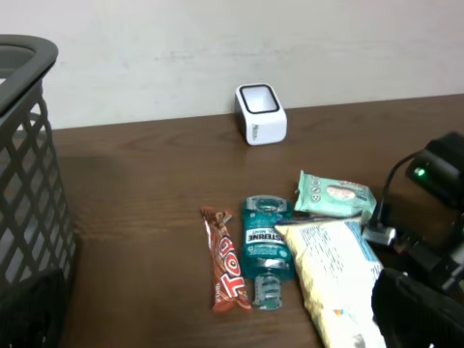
How much reach is still needed along the approach axis to get level with the red wrapper at [229, 285] (millimeters)? A rough figure will do. Digits only.
Answer:
210
Side offset from my fingertips to the red wrapper at [229, 285] (millimeters)? A rough figure will do. Digits only. Positive means left.
Answer:
-14
Along the direction of approach, how far does the blue bottle at [268, 267] lie ahead of the tips (millimeters)? A rough figure will do. Digits only.
Answer:
231
